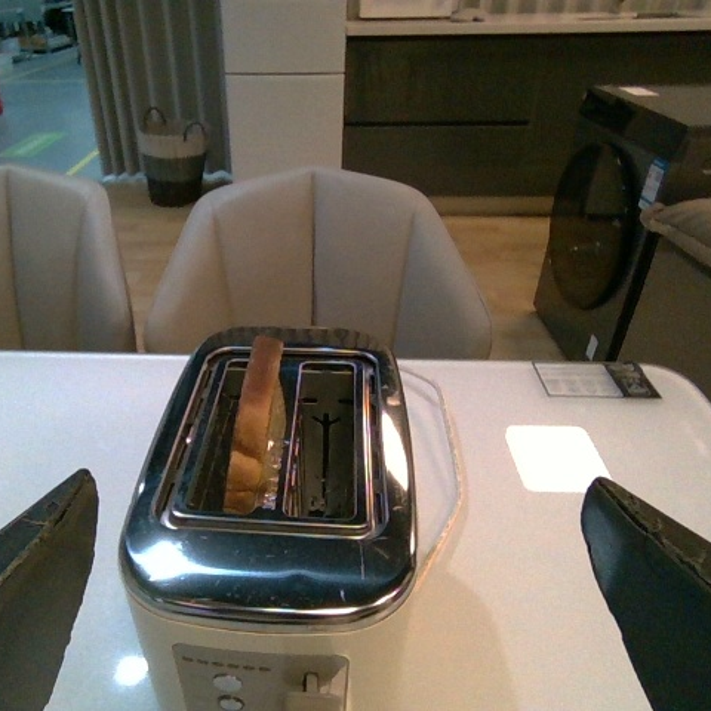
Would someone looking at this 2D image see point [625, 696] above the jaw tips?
no
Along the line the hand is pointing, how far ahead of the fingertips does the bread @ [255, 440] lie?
188 millimeters
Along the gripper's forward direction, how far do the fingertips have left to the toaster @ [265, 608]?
99 millimeters
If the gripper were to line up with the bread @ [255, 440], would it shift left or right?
left
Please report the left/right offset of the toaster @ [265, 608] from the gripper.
19 millimeters to the left
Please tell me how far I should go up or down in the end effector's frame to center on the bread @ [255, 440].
134 millimeters down
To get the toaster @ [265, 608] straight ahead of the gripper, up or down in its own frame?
down
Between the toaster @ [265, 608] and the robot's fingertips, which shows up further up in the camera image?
the robot's fingertips
